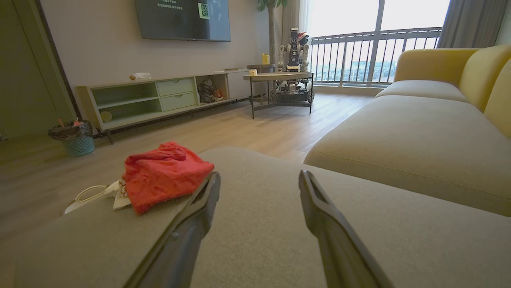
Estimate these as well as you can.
Prompt: Once the photo is flipped left to right, which side of the frame holds the red garment at (167, 171), right or left?
Response: Right

Prompt: If the camera wanted to lean toward the red garment at (167, 171), which way would it lean, right or left?
Response: Left

